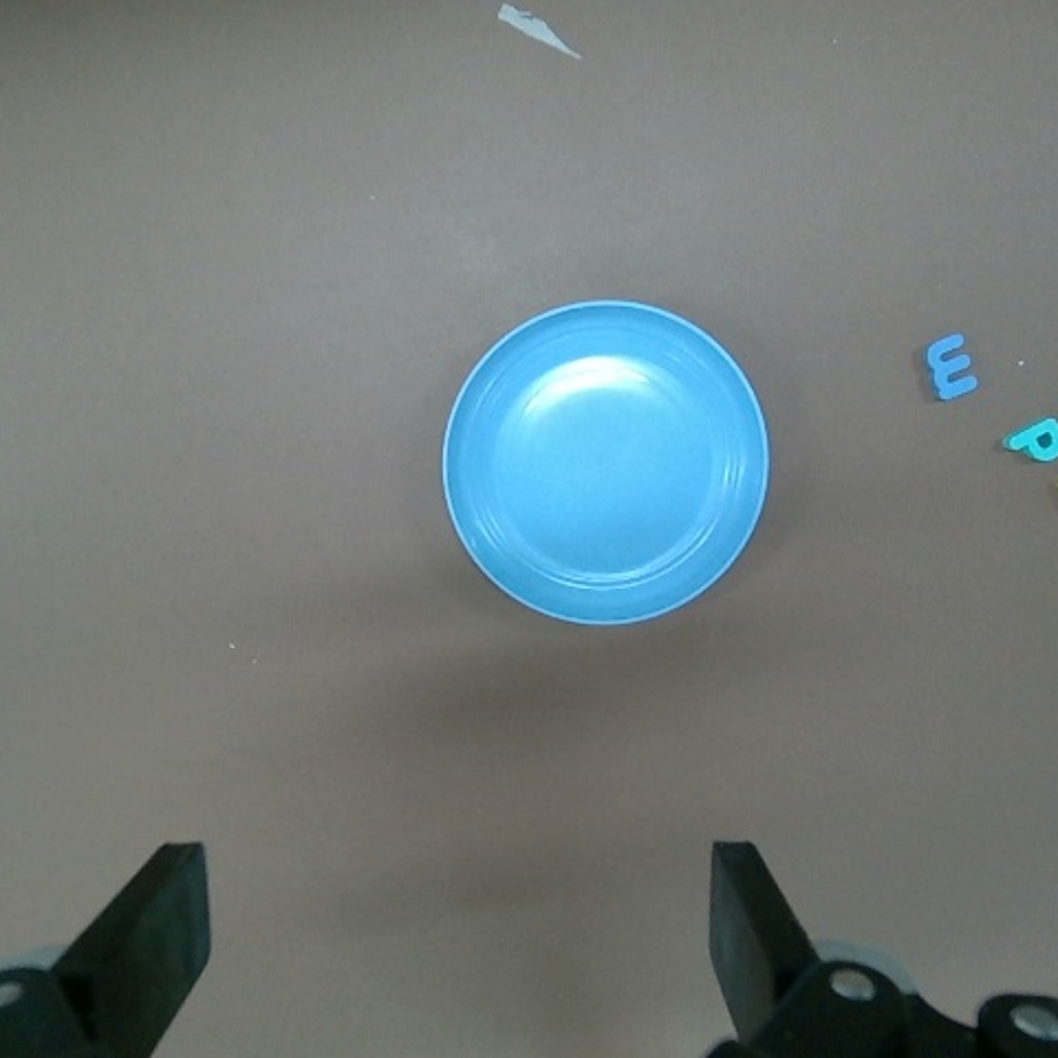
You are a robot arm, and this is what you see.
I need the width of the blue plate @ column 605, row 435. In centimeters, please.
around 19.5 cm

